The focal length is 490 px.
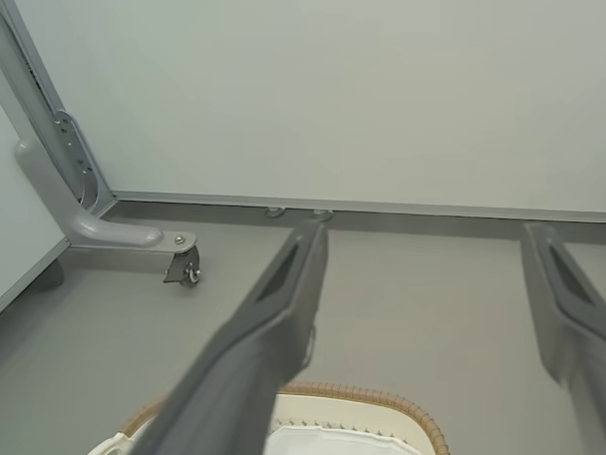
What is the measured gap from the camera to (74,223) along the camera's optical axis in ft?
2.85

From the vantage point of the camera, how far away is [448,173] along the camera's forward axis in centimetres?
72.2

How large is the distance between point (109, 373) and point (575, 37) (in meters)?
0.78

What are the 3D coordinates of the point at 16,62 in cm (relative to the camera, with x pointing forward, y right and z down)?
(84.1, -43.2, -25.3)

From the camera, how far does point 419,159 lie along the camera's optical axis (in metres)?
0.72

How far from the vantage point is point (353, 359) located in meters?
0.67

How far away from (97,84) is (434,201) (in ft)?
1.87

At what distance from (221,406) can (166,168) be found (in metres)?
0.88

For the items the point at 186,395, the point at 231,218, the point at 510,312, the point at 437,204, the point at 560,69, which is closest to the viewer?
the point at 186,395

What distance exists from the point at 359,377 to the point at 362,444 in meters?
0.17

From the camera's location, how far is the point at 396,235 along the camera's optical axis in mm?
857

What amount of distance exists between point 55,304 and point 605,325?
0.96 metres

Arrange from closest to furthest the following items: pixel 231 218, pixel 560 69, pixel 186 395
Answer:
1. pixel 186 395
2. pixel 560 69
3. pixel 231 218

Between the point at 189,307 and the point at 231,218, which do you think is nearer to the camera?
the point at 189,307

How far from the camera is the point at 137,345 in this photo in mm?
788

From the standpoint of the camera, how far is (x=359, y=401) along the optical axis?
45.2 centimetres

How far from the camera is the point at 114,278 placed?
0.93 metres

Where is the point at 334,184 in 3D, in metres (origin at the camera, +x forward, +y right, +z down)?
(0.811, 0.053, -0.073)

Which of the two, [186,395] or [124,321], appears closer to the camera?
[186,395]

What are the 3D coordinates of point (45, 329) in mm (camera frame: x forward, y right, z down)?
(861, -402, 163)

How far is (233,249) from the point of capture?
927mm
